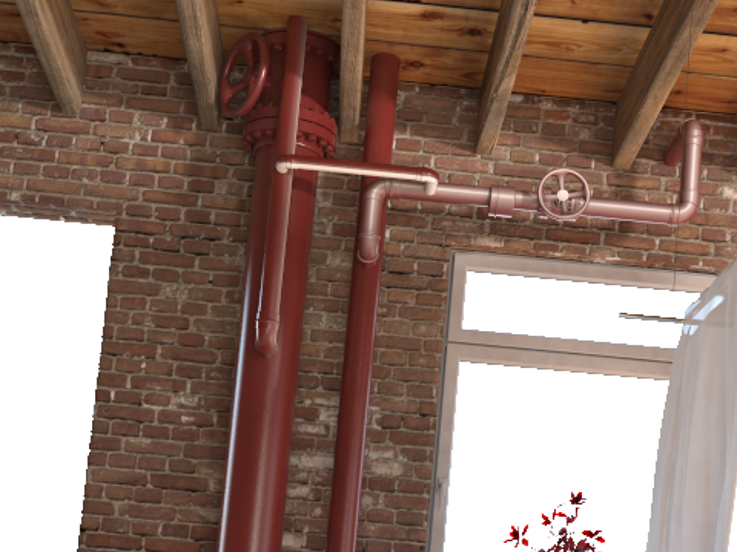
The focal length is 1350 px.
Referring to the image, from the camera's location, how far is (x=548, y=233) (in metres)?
5.85

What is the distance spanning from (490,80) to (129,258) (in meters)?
1.65

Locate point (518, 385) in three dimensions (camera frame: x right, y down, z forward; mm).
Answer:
(637, 463, 5755)

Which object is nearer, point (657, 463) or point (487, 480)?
point (657, 463)

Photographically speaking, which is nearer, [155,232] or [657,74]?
[657,74]

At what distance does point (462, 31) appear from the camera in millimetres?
5564

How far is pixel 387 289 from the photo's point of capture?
5765 millimetres

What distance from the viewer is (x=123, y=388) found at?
18.4 ft

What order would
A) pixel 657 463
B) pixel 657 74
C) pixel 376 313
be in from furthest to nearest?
pixel 376 313, pixel 657 74, pixel 657 463

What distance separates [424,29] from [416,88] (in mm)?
463

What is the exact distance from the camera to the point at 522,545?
5563 millimetres

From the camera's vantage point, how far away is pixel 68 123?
5.92 metres

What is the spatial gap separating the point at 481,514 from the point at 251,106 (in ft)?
6.23

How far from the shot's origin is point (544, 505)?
5.61 m

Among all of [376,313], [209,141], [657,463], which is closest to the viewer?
[657,463]

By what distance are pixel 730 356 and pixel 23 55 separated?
352 cm

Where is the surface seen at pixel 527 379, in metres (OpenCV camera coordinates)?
(0.68, 0.44, 5.76)

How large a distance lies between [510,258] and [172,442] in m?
1.63

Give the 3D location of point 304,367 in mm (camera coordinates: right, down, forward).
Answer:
(-265, 379, 5657)

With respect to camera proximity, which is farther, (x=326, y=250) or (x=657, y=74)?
(x=326, y=250)

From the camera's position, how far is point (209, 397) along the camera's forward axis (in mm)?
5611

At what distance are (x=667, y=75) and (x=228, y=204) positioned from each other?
187cm

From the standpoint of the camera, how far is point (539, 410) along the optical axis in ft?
18.8
